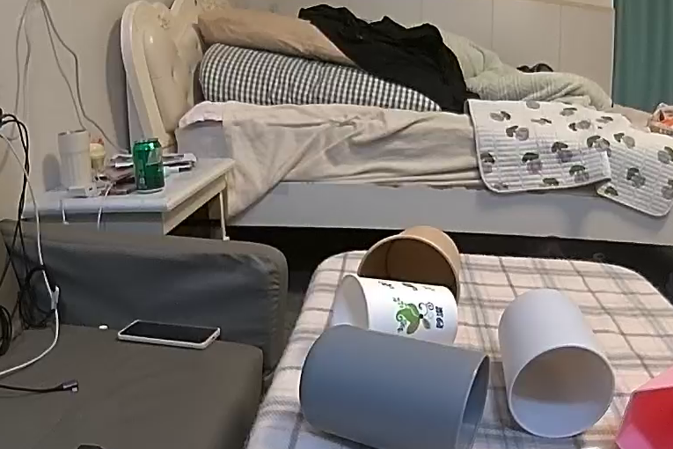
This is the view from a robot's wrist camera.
Measured along the camera's axes, the move that sends the phone seen at [144, 329] to where the brown paper cup seen at [418, 254] is comes to 39.3 cm right, 8.8 cm up and 42.6 cm back.
In terms of distance from the viewer, the brown paper cup seen at [418, 254] is, compared with the pink hexagonal cup seen at [672, 417], farther.
the on-screen vertical direction for getting the white cup seen at [384, 305] to the pink hexagonal cup seen at [672, 417] is down
direction to move the pink hexagonal cup seen at [672, 417] to reach the grey cup seen at [408, 397], left or right: left
